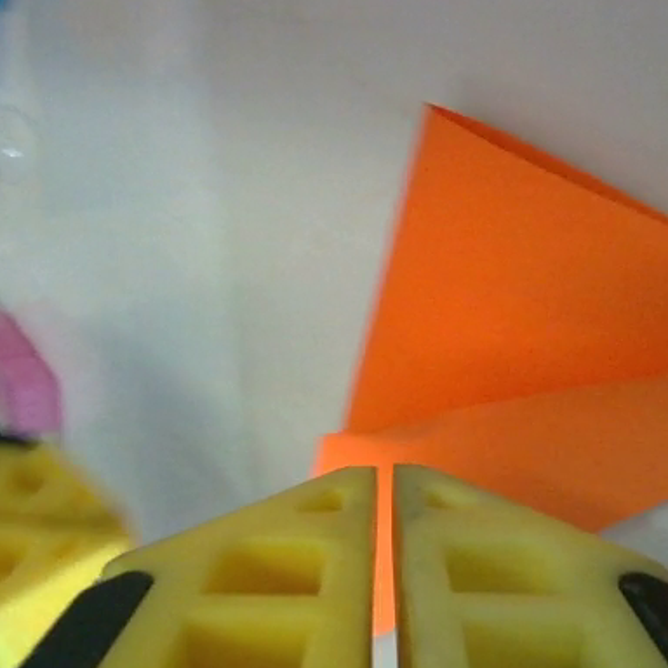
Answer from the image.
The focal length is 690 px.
1. My fingers vs the orange paper sheet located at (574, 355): how far apart, left to right?
right by 1.4 inches
2. What's the remaining forward stroke to the orange paper sheet?
1.4 inches
